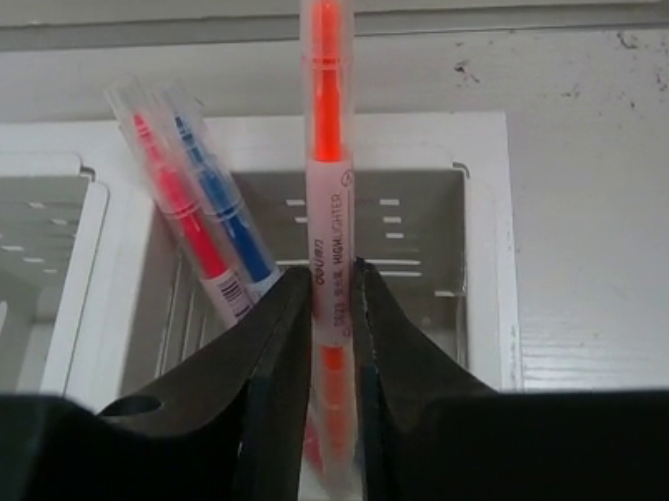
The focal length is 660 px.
The separation between the fingertips and the upright orange pen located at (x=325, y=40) measures 5 cm.
